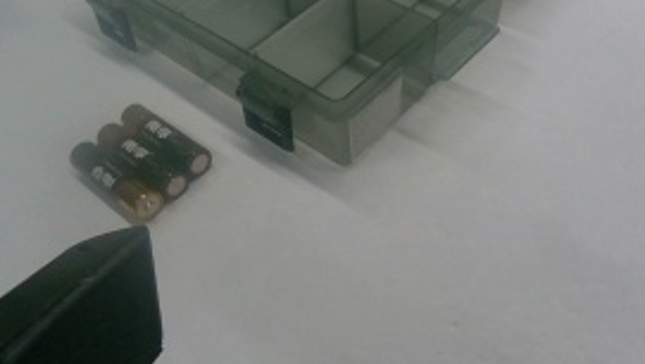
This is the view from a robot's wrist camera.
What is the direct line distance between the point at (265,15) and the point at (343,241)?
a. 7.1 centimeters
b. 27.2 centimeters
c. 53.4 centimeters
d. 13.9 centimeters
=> d
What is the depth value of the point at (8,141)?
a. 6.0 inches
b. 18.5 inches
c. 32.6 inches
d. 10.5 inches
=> d
